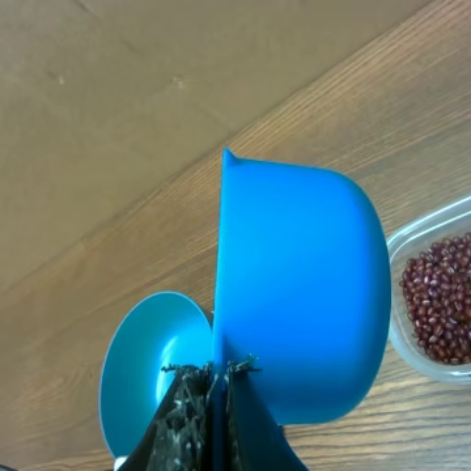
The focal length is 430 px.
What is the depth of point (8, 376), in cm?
81.0
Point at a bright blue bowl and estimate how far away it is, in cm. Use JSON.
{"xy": [162, 335], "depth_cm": 47.2}
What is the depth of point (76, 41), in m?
0.470
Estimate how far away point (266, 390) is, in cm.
9.6
